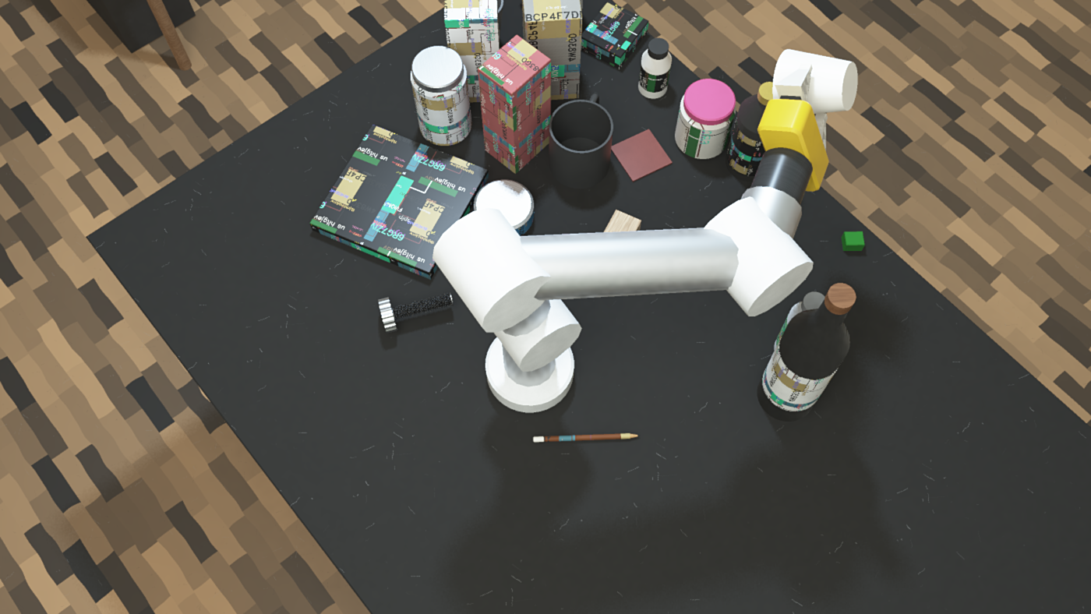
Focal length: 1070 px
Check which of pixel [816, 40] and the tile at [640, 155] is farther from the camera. Pixel [816, 40].
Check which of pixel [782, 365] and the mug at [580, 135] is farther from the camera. The mug at [580, 135].
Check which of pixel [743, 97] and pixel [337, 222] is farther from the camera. Pixel [743, 97].
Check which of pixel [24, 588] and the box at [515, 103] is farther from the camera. Pixel [24, 588].
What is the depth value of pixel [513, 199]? About 1.52 m.
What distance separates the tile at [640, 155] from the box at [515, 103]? About 0.25 m.
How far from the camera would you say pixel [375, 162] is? About 1.56 m.
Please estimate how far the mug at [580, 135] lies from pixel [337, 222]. About 0.38 m.
